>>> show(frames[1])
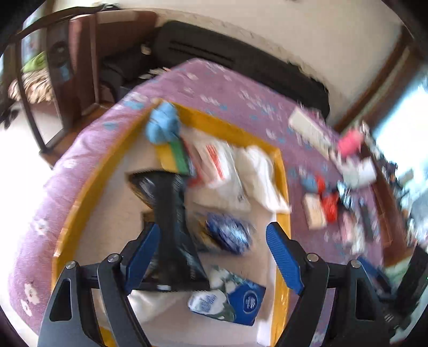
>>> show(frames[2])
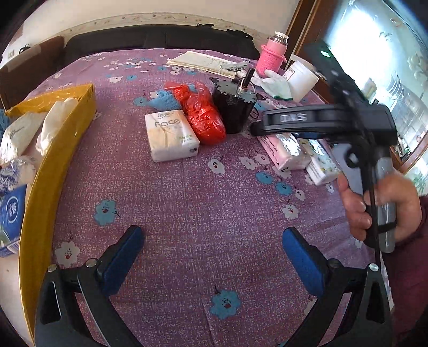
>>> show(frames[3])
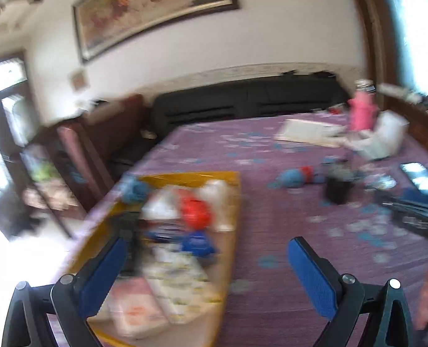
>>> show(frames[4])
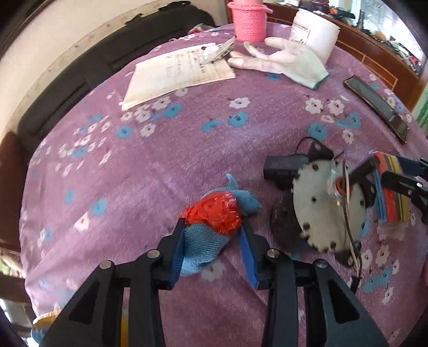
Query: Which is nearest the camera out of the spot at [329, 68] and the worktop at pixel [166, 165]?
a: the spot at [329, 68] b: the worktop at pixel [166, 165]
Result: b: the worktop at pixel [166, 165]
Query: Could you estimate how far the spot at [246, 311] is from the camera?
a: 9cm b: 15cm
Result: a: 9cm
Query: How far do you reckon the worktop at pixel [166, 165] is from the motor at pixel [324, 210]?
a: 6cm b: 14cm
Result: b: 14cm
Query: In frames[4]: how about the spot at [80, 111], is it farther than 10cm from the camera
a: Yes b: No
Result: a: Yes
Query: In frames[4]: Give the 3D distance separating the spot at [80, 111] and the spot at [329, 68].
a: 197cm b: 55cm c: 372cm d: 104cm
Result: b: 55cm
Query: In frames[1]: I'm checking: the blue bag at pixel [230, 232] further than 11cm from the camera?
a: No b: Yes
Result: b: Yes
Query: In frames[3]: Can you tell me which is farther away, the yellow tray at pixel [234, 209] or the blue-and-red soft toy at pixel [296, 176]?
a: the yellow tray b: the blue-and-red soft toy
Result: b: the blue-and-red soft toy
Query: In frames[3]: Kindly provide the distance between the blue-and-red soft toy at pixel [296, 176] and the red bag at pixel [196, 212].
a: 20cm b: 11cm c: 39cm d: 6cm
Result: a: 20cm
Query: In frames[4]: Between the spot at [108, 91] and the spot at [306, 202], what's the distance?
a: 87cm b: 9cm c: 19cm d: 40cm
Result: d: 40cm
